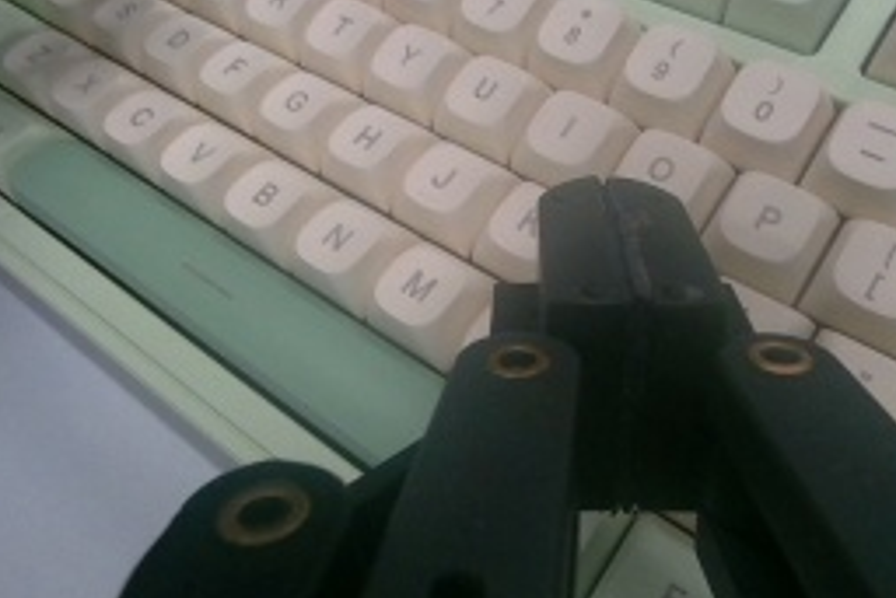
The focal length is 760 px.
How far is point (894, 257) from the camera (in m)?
0.113
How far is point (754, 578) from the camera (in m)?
0.067
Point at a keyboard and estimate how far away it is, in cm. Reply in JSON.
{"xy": [418, 26], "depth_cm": 15.7}
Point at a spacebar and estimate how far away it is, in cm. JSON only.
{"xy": [330, 372], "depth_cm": 12.3}
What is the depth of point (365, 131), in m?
0.142
